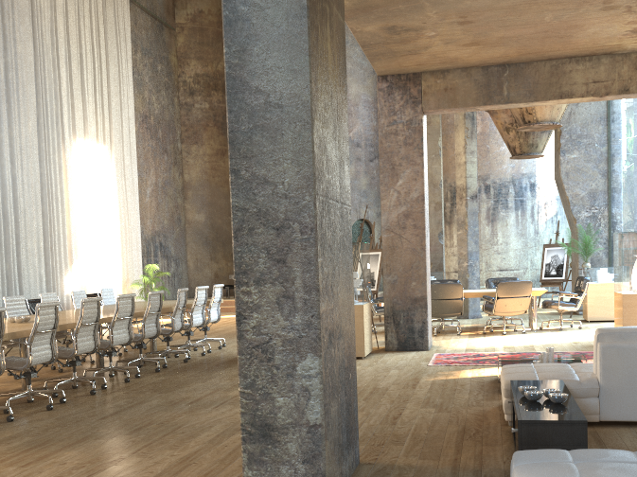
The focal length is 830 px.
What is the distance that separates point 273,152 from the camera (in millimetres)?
4246

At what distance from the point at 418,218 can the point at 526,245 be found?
13765 millimetres

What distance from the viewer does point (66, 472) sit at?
17.1ft

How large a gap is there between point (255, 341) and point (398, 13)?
5680 millimetres

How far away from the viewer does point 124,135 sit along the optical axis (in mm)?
22255

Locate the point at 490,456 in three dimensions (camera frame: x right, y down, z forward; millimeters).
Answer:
(1115, 1409, 5306)

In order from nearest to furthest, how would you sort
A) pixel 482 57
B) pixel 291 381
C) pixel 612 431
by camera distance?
pixel 291 381 < pixel 612 431 < pixel 482 57

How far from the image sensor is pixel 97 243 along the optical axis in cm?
2028

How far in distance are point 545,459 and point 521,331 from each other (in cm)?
1073

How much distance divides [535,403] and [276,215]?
6.97 ft

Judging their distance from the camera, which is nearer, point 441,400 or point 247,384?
point 247,384

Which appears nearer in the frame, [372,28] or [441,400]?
[441,400]

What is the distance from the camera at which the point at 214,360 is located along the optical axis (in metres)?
11.5

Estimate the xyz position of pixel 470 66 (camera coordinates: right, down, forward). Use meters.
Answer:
(2.05, -2.29, 11.63)

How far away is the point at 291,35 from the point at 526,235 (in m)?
21.4

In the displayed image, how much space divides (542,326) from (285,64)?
11732 mm

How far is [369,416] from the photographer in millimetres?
6820

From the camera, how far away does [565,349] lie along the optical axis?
11.2 meters

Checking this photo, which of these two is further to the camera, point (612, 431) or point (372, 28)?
point (372, 28)

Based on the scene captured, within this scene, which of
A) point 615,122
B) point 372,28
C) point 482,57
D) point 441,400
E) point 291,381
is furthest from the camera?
point 615,122

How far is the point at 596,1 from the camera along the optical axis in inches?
353

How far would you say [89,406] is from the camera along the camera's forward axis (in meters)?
7.82

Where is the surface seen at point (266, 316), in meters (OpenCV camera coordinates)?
(-0.27, 0.40, 4.23)
